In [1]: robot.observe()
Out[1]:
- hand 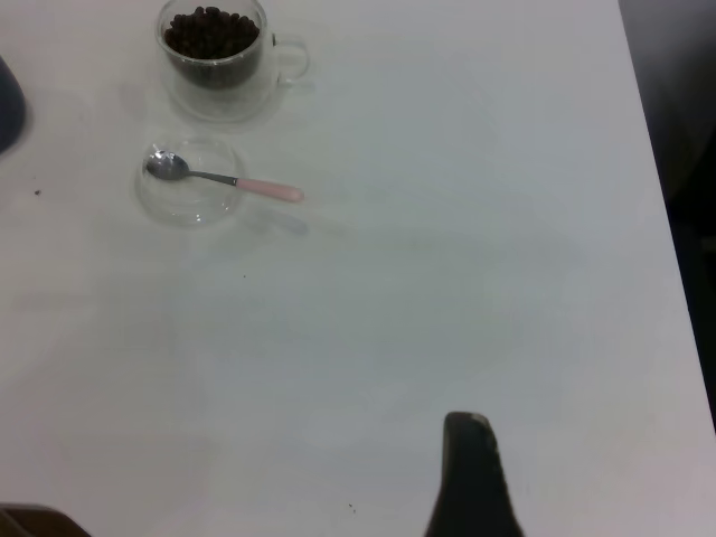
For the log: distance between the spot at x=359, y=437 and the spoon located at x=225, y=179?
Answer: That's roughly 23.9 centimetres.
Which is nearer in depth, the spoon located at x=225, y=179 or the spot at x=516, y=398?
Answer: The spot at x=516, y=398 is the nearer one.
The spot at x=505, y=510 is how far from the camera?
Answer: Close to 9.0 centimetres.
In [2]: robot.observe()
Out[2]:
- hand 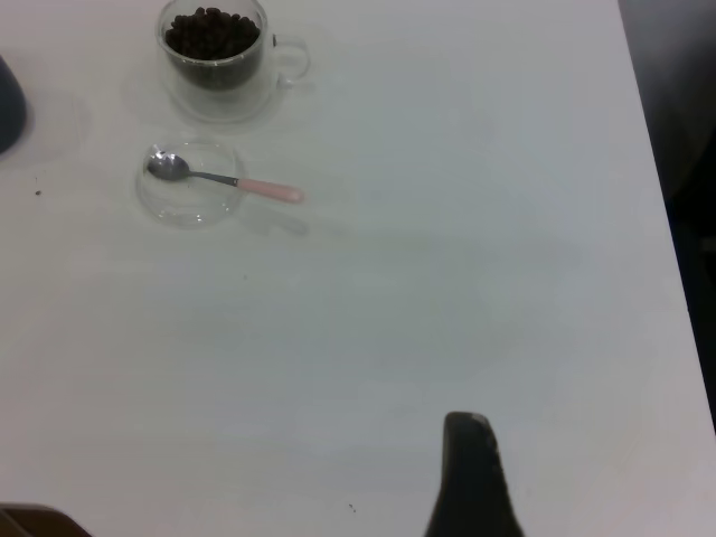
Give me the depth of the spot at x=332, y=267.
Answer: Depth: 52.6 centimetres.
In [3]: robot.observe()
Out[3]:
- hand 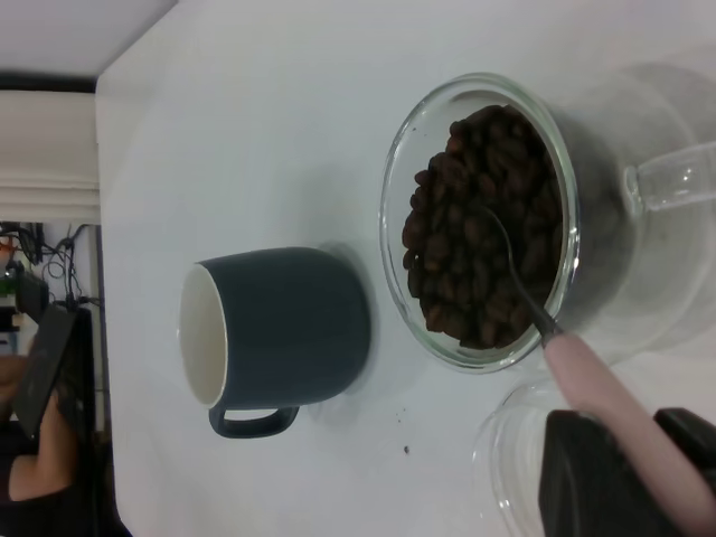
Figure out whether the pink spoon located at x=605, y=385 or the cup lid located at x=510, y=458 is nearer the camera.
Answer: The nearer one is the pink spoon.
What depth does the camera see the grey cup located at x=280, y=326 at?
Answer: I'd estimate 35.3 centimetres.
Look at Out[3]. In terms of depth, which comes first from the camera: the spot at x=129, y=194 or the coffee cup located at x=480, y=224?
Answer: The coffee cup located at x=480, y=224, it seems.
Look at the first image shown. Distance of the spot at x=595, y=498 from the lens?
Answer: I'd estimate 45.0 centimetres.
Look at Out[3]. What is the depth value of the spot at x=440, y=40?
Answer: It's about 33.1 centimetres away.
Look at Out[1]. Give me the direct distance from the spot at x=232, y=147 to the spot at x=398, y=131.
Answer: They're about 14.4 centimetres apart.
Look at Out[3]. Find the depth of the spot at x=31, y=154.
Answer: I'd estimate 88.9 centimetres.
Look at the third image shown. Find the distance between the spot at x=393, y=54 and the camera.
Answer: Approximately 36.3 centimetres.
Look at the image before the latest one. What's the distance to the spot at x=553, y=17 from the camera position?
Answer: Estimated at 67.1 centimetres.
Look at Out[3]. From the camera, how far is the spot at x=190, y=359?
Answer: It's about 39.1 centimetres away.
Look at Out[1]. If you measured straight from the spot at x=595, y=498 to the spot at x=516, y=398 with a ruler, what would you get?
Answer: Straight line: 8.0 centimetres.
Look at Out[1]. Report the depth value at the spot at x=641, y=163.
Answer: It's roughly 58.6 centimetres from the lens.
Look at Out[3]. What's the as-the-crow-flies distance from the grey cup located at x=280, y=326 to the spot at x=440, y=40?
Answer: ~16.3 centimetres
